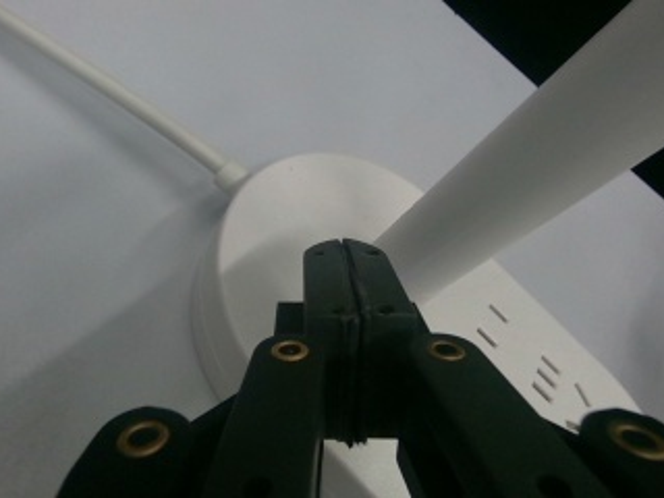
Is a stem in the frame? True or false? True
Estimate the distance from the camera to the spot at pixel (243, 106). Tell me briefly. The depth of the spot at pixel (243, 106) is 19 cm.
Range to the spot at pixel (364, 440)? Use a full sentence. Seen from the camera, the spot at pixel (364, 440) lies at a depth of 8 cm.
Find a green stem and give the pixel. I can't find the green stem in this picture.
